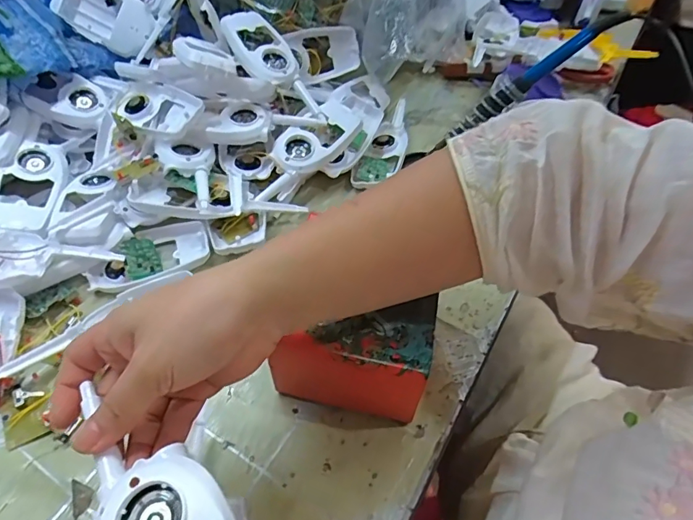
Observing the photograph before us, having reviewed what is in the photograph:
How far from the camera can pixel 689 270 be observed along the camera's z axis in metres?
0.23

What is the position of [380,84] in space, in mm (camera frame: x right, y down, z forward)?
(44, -229, 606)

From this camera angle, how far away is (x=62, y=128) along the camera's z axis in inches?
19.73

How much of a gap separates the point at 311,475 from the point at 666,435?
21.7cm

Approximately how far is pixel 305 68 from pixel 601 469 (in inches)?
19.70

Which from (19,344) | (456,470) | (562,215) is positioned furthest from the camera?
(456,470)

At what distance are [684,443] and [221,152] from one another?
44.9 centimetres

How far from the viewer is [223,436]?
34.4cm

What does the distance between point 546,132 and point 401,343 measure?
0.490 feet

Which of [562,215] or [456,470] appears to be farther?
[456,470]

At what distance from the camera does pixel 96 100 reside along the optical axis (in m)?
0.50

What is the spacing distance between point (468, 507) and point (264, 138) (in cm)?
39.6

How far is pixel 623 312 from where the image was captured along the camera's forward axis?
0.999 feet

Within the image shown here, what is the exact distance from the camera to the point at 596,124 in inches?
10.52

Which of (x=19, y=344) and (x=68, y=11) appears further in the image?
(x=68, y=11)

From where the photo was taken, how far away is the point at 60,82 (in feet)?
1.66

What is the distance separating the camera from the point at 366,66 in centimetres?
55.8

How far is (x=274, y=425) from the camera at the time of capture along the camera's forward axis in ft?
1.15

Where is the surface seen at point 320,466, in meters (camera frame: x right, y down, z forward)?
(-0.019, 0.149, 0.334)

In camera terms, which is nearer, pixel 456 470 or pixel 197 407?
pixel 197 407

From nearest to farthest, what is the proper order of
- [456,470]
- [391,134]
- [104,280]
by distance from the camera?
[104,280]
[456,470]
[391,134]

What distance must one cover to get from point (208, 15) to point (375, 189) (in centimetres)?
38.7

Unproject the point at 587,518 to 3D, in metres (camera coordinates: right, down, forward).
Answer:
(0.133, 0.143, 0.262)
